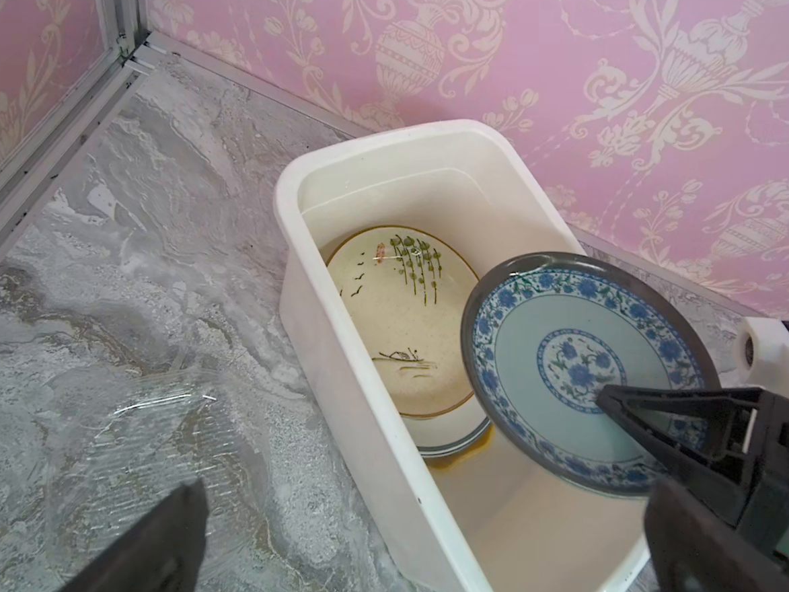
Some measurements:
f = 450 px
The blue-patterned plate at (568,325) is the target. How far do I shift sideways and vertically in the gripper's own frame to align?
Move the gripper 94 mm right and 85 mm down.

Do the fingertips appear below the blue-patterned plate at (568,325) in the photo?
Yes.

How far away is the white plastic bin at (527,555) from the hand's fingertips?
319 mm away.

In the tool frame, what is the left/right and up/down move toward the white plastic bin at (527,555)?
In the gripper frame, pointing the fingers straight at the white plastic bin at (527,555) calls for a shift of 81 mm right and 268 mm down.

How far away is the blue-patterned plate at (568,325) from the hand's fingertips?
217 mm away.

